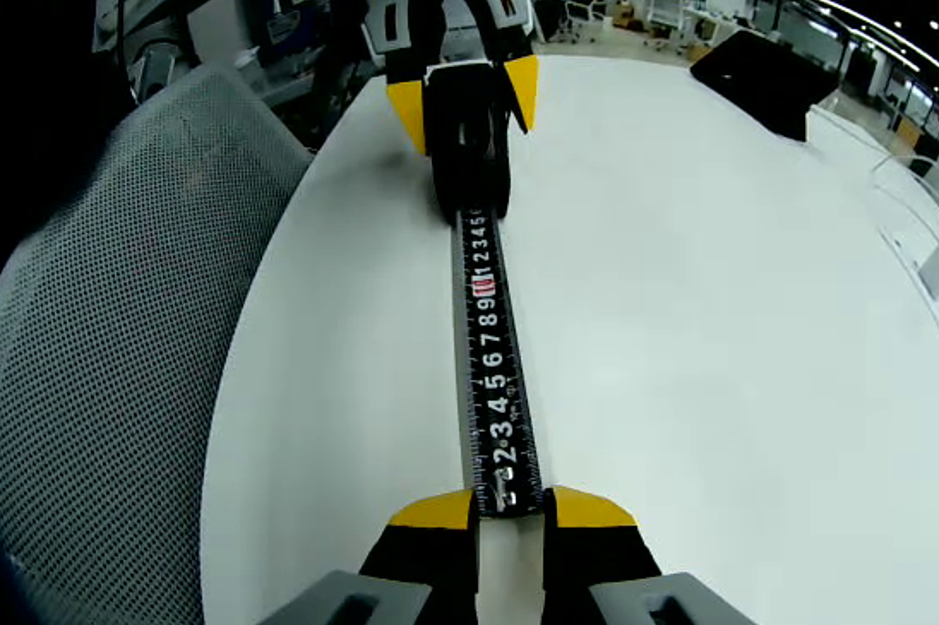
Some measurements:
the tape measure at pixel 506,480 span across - 23 mm
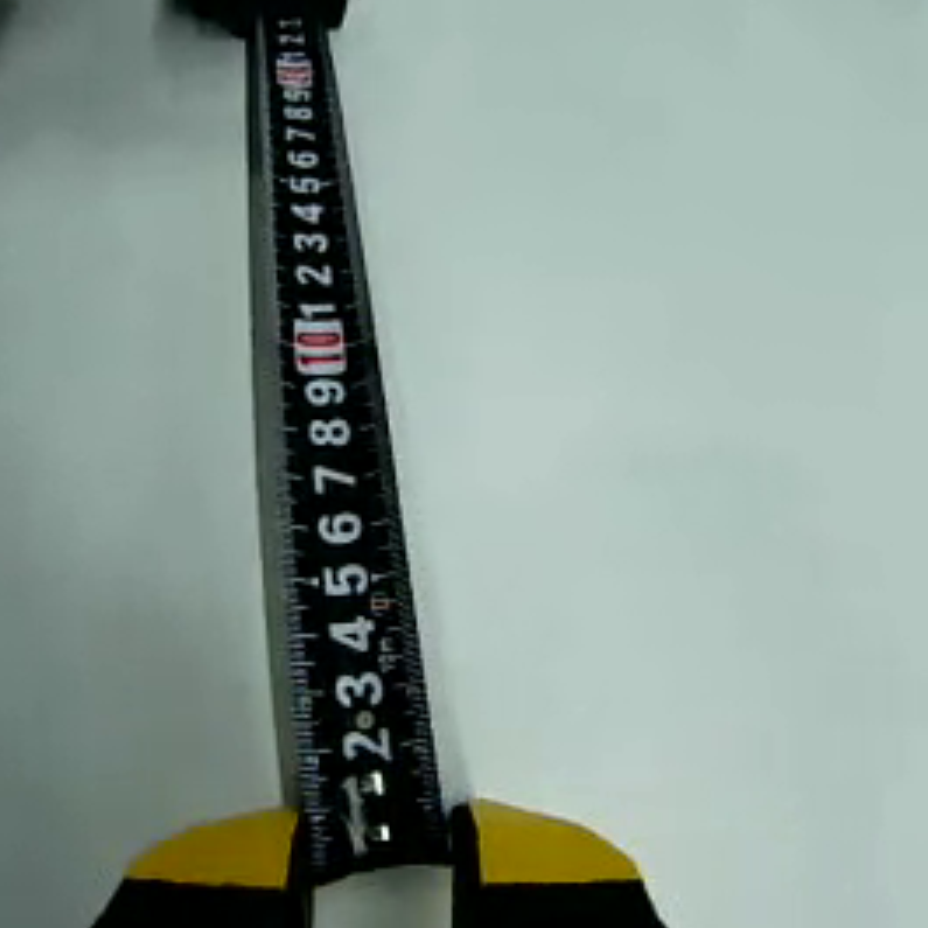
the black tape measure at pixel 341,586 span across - 25 mm
